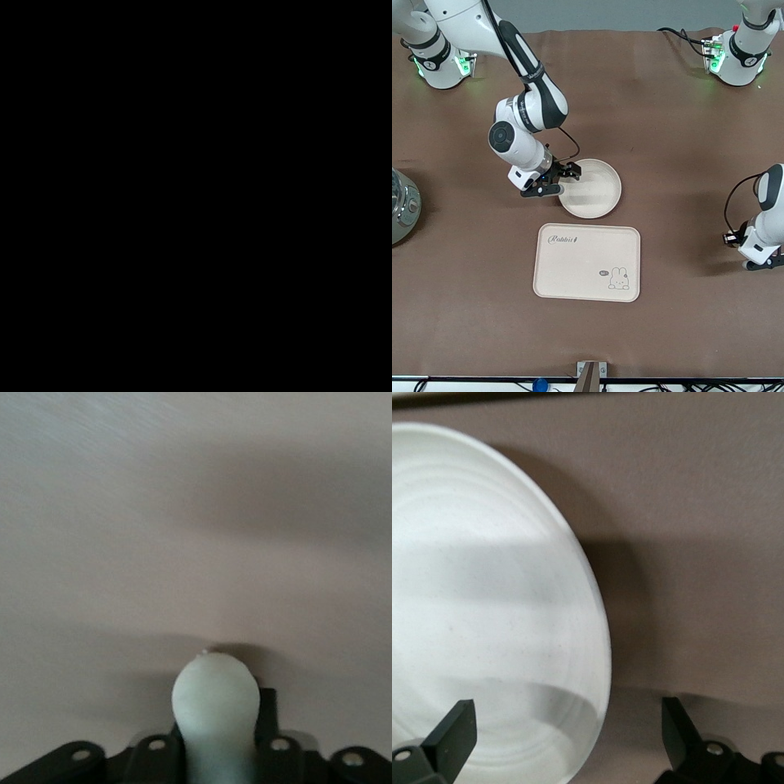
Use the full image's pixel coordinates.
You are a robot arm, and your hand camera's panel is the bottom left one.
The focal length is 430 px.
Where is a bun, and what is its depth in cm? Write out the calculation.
Pixel: (215, 724)
Opposite edges: (183, 739), (254, 739)
Size in the image = 254 - 183 = 71 px
Actual size ≈ 2.1 cm
Distance = focal length * actual size / size in the image = 430 * 2.1 / 71 = 12.7 cm
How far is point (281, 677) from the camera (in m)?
0.162
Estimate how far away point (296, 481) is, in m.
0.144
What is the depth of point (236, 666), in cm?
14.1
